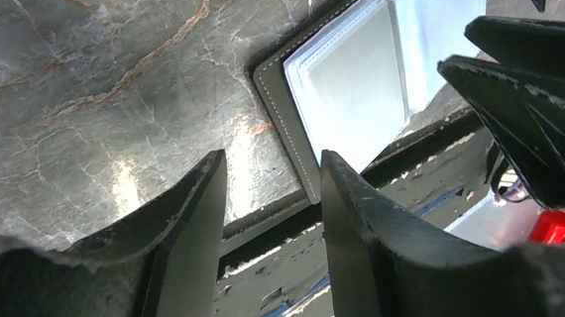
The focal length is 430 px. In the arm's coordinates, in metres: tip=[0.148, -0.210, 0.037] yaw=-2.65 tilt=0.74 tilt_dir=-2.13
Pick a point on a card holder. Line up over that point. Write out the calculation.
Card holder: pixel (349, 79)
Going straight down, the gripper lands at: (224, 120)
Error right in the image ≈ 0.059 m
Error up in the image ≈ 0.004 m
Image right, in the arm's axes = (cos(yaw), sin(yaw)) = (cos(-2.65), sin(-2.65)) = (-0.882, -0.472)
Image up, in the arm's axes = (-sin(yaw), cos(yaw)) = (0.472, -0.882)
Move = error right × image right + error up × image up = 0.059 × (-0.882, -0.472) + 0.004 × (0.472, -0.882) = (-0.050, -0.031) m
Goal = tip + move = (0.148, -0.210) + (-0.050, -0.031) = (0.098, -0.241) m
Distance to move = √((-0.050)² + (-0.031)²) = 0.059 m
Lined up to begin with (within 0.02 m)? 0.059 ≥ 0.02, so no
